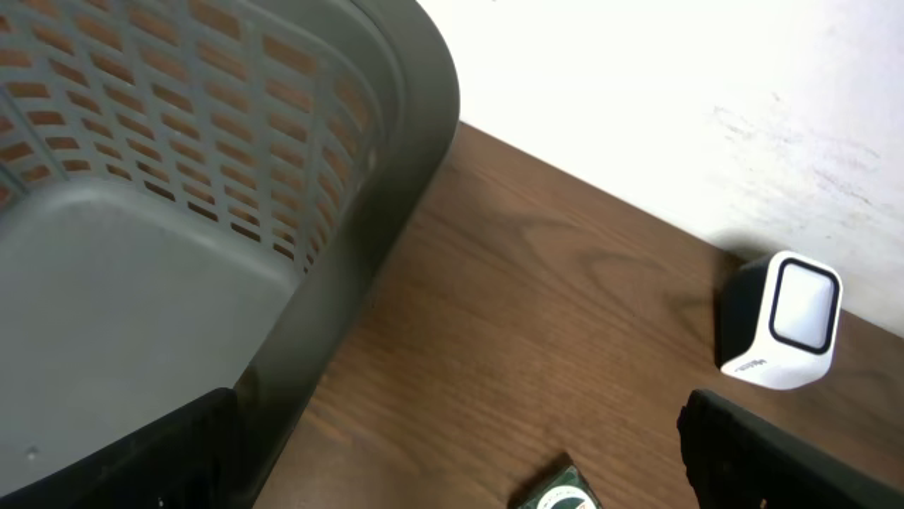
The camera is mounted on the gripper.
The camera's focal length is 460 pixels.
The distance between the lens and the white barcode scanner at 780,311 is 17.2 in.
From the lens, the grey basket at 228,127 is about 9.9 in away.
